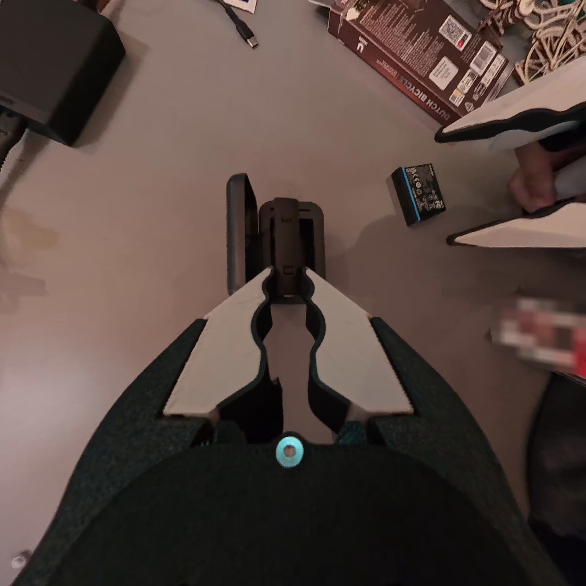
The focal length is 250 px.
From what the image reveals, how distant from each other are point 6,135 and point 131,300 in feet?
0.489

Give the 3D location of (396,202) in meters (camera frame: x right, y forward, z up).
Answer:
(0.104, 0.249, 0.092)

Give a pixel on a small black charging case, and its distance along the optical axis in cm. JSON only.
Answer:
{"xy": [317, 228], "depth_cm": 17.8}

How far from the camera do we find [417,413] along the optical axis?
0.207ft

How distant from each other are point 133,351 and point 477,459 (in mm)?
227

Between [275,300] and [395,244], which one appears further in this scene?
[395,244]

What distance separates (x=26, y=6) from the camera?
183 millimetres

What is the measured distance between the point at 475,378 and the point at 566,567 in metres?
0.181

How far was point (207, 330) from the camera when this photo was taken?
0.289 feet

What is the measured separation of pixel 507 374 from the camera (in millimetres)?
253

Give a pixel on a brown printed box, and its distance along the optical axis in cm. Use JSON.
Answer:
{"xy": [421, 60], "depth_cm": 24.2}

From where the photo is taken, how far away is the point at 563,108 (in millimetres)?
116

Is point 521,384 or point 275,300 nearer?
point 275,300

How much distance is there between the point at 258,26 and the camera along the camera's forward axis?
0.787 ft

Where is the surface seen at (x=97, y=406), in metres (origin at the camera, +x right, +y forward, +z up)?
(-0.155, 0.195, -0.090)

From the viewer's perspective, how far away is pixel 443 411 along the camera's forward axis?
63 millimetres

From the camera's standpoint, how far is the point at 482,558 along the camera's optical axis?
39 mm

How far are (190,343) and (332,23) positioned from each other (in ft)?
1.091

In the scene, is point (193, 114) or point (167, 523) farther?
point (193, 114)
